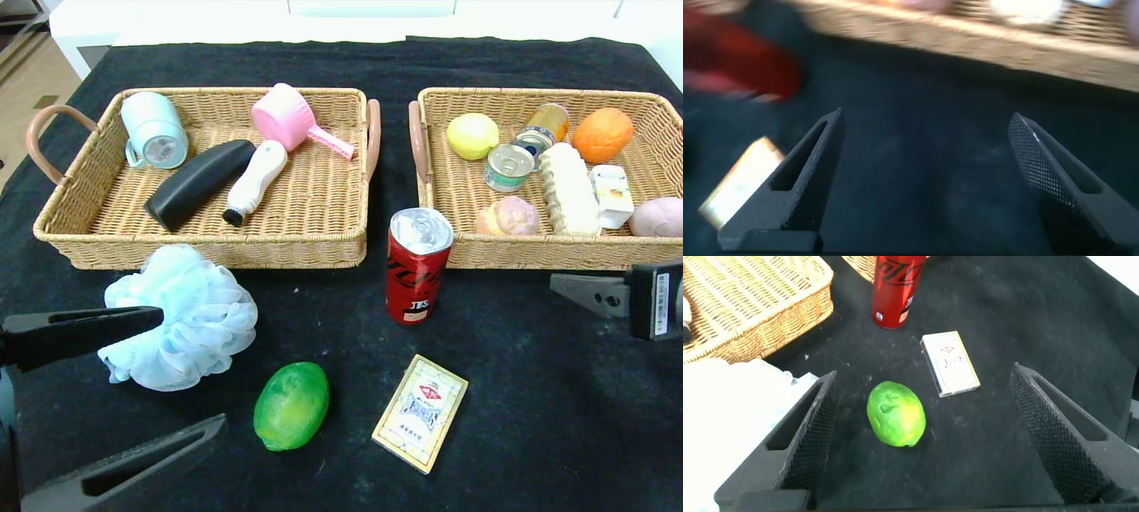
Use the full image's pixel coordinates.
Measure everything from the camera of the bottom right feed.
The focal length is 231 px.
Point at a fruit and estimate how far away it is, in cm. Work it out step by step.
Pixel: (896, 414)
Opposite edges: (883, 381), (909, 446)
Span in pixels = sqrt((909 - 883)^2 + (446 - 381)^2) = 70 px
Actual span: about 7.9 cm
Depth = focal length * actual span / span in pixels = 231 * 7.9 / 70 = 26.1 cm
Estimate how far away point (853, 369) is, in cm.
32.1
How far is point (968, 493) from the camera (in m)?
0.290
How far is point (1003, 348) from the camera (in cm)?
40.5
